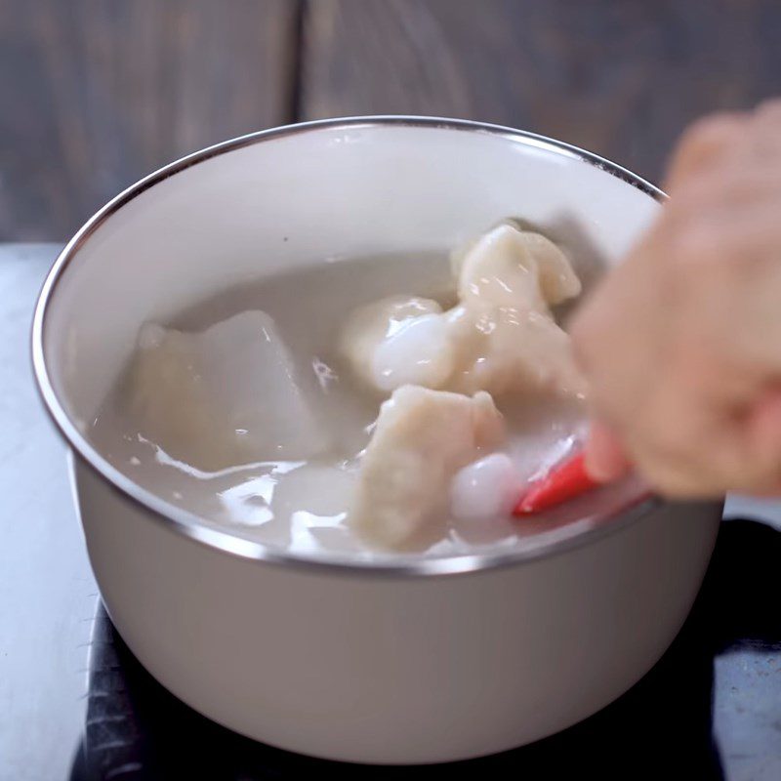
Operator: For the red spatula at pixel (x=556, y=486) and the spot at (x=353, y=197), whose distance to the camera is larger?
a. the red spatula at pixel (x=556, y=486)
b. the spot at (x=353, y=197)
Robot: b
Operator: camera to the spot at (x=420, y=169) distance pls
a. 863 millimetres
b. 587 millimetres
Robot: b
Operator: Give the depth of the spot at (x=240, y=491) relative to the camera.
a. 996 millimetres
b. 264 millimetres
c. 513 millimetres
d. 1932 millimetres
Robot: c
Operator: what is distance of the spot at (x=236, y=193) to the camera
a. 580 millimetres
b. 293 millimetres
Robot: a
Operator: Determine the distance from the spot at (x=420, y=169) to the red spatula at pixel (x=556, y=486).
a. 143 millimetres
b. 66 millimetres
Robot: a
